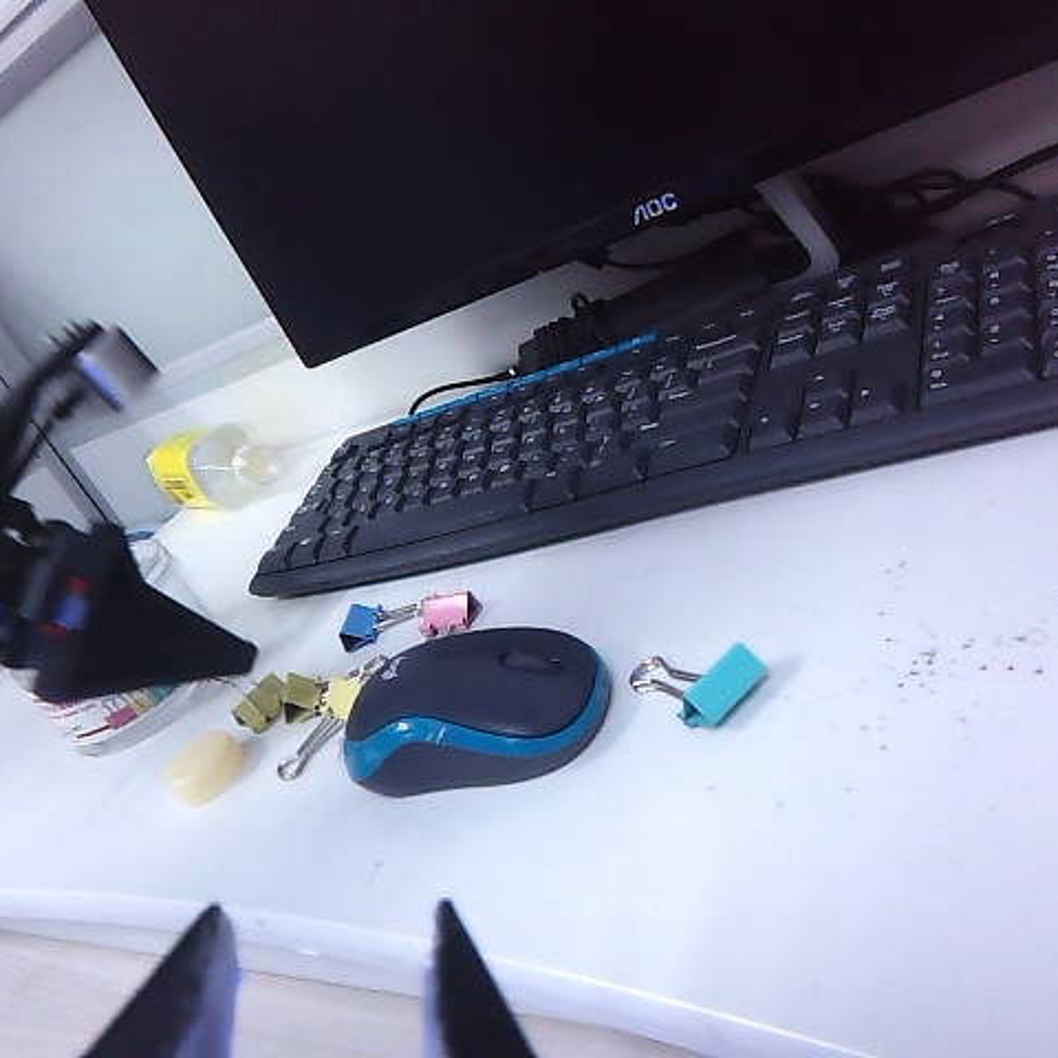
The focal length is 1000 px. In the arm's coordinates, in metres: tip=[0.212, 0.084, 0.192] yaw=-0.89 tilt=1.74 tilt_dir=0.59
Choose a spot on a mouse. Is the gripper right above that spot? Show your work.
Mouse: at (490, 706)
Spot straight below the gripper: below the picture
Offset right in the picture ~ -0.023 m
Offset up in the picture ~ 0.202 m
Picture right, in the arm's axes = (cos(yaw), sin(yaw)) = (cos(-0.89), sin(-0.89)) = (0.629, -0.777)
Picture up, in the arm's axes = (-sin(yaw), cos(yaw)) = (0.777, 0.629)
Move = offset right * picture right + offset up * picture up = -0.023 * (0.629, -0.777) + 0.202 * (0.777, 0.629) = (0.142, 0.145) m
New position = tip + move = (0.212, 0.084) + (0.142, 0.145) = (0.354, 0.229) m
Distance to move = sqrt(0.142**2 + 0.145**2) = 0.203 m
Lined up (within 0.02 m)? 0.203 >= 0.02, so no
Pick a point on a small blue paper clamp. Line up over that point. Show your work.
Small blue paper clamp: at (715, 693)
Spot straight below the gripper: below the picture
Offset right in the picture ~ 0.043 m
Offset up in the picture ~ 0.183 m
Picture right, in the arm's axes = (cos(yaw), sin(yaw)) = (cos(-0.89), sin(-0.89)) = (0.629, -0.777)
Picture up, in the arm's axes = (-sin(yaw), cos(yaw)) = (0.777, 0.629)
Move = offset right * picture right + offset up * picture up = 0.043 * (0.629, -0.777) + 0.183 * (0.777, 0.629) = (0.169, 0.082) m
New position = tip + move = (0.212, 0.084) + (0.169, 0.082) = (0.381, 0.166) m
Distance to move = sqrt(0.169**2 + 0.082**2) = 0.188 m
Lined up already (within 0.02 m)? 0.188 >= 0.02, so no
